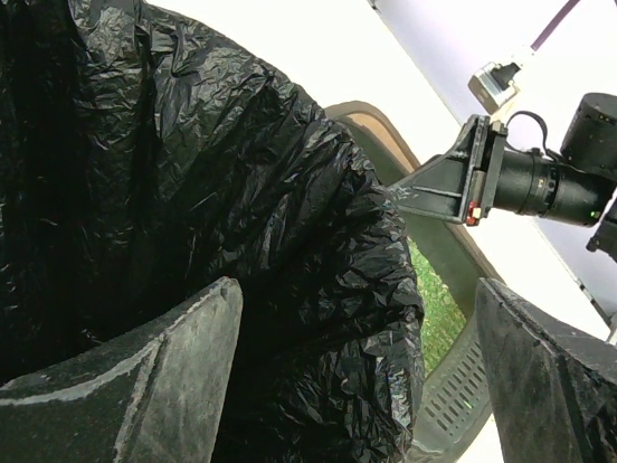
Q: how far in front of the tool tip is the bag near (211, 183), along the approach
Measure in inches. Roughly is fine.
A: 3
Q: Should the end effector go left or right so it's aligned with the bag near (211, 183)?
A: left
